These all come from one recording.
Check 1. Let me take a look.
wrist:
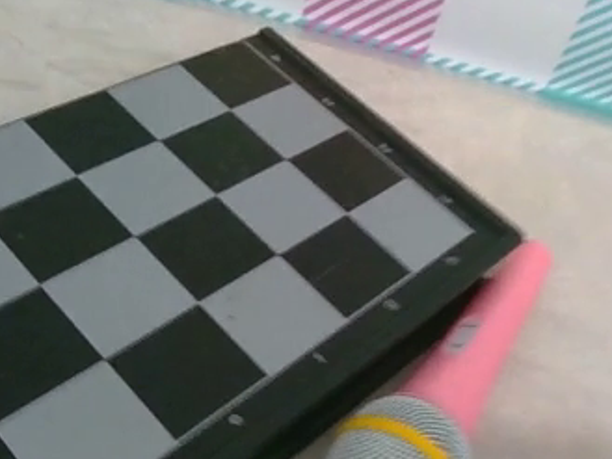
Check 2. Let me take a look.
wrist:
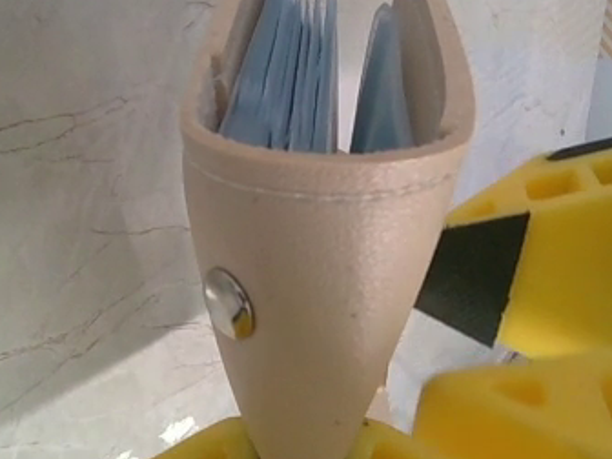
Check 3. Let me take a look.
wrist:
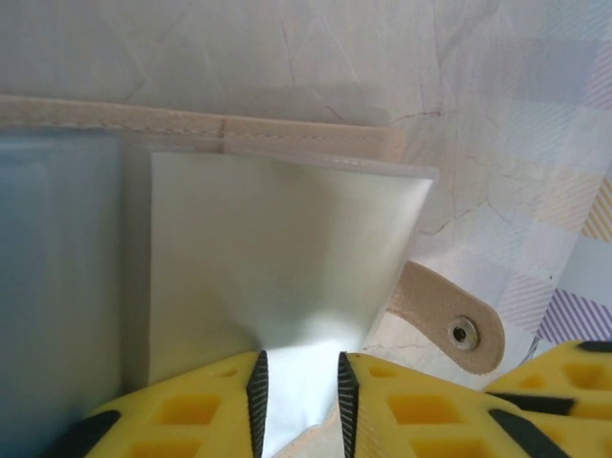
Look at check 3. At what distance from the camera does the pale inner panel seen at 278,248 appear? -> Approx. 8.1 centimeters
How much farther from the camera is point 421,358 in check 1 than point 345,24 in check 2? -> 9.8 centimeters
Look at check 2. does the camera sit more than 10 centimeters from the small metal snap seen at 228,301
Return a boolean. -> False
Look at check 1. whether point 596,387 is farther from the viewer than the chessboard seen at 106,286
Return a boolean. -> True
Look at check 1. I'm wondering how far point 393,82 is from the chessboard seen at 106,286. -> Approx. 24.0 centimeters
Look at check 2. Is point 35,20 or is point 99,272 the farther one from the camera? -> Point 99,272
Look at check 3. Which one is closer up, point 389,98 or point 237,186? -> Point 237,186
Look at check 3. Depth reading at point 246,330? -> Approx. 8.4 centimeters
